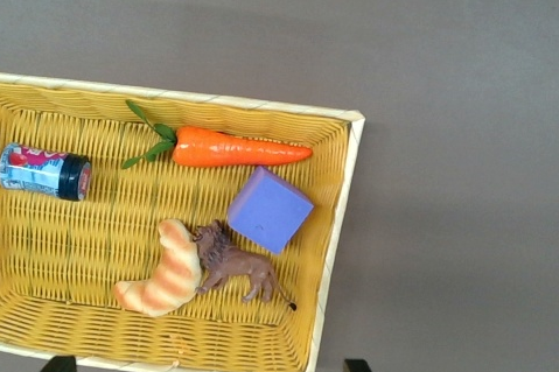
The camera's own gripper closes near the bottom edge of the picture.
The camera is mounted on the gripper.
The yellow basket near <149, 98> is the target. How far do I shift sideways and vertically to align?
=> 7.4 cm to the left, 12.8 cm up.
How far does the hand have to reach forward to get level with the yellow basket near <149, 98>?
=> Around 27.0 cm.
